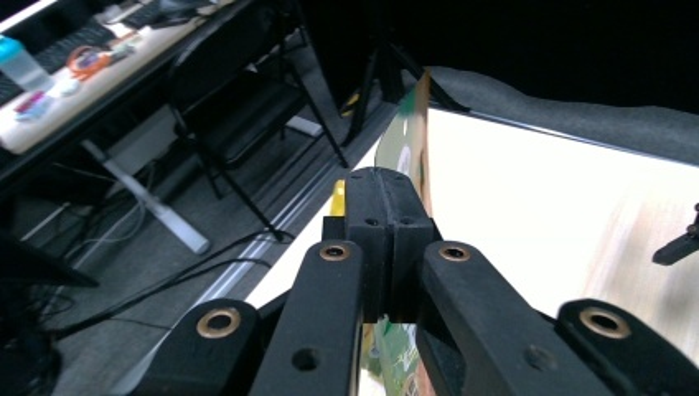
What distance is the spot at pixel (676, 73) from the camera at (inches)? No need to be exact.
42 in

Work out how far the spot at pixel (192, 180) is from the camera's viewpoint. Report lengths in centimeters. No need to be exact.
179 cm

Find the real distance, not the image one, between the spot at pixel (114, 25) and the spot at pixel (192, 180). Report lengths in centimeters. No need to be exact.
83 cm

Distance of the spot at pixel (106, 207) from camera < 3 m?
yes

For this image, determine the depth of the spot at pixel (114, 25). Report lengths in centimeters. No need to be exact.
110 cm

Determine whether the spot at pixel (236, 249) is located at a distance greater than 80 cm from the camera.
yes

